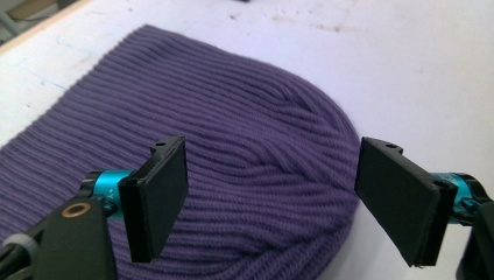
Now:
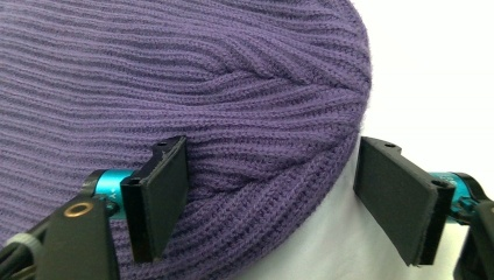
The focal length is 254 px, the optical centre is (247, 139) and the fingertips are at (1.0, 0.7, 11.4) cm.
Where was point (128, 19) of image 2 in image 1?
[196, 115]
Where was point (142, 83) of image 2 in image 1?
[199, 162]
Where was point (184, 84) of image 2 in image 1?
[229, 168]
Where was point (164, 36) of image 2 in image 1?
[220, 132]
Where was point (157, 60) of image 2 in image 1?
[213, 148]
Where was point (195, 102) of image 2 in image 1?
[235, 182]
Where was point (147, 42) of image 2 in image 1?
[208, 135]
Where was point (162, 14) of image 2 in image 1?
[220, 115]
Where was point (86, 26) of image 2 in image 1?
[166, 115]
